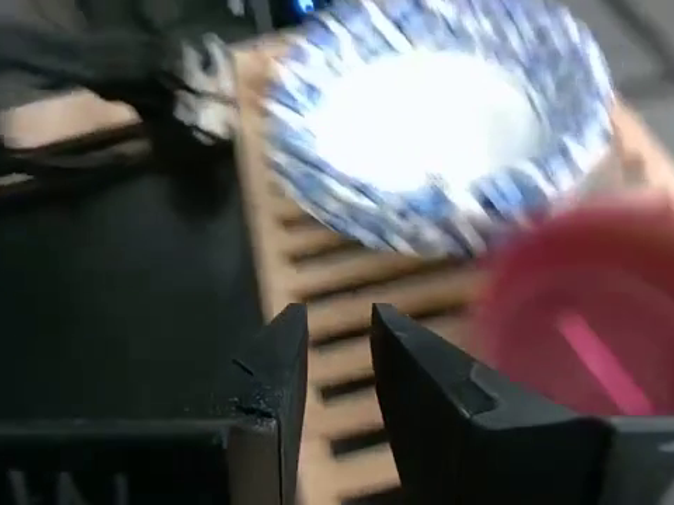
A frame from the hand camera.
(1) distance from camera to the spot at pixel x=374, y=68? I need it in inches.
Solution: 12.1 in.
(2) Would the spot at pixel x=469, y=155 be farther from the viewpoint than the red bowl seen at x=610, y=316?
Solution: Yes.
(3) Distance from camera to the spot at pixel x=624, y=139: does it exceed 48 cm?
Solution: No.
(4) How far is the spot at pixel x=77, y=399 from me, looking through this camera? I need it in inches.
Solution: 16.4 in.
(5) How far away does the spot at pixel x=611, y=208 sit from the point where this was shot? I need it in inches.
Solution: 8.0 in.
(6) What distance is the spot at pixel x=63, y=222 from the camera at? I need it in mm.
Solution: 523 mm.
